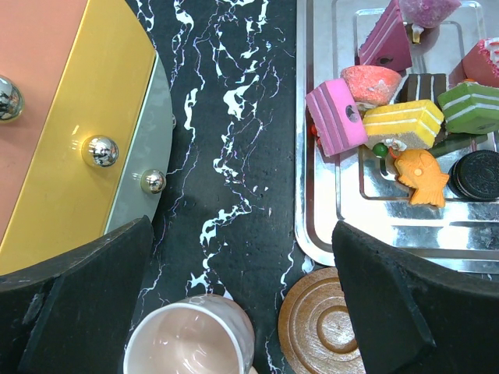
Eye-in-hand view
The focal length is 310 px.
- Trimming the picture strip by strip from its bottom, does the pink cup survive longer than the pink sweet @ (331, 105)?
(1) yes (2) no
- 2
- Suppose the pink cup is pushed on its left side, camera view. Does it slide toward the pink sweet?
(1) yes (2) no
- 1
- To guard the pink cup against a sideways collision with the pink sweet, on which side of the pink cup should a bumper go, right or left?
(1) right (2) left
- 1
